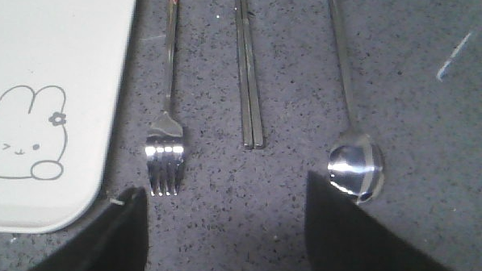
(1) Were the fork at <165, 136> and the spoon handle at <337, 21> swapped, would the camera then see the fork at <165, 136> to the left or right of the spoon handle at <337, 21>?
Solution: right
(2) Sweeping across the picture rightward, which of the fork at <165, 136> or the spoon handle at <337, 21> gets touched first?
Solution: the fork
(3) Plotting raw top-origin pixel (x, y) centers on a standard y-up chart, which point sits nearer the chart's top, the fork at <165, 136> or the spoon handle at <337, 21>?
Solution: the fork
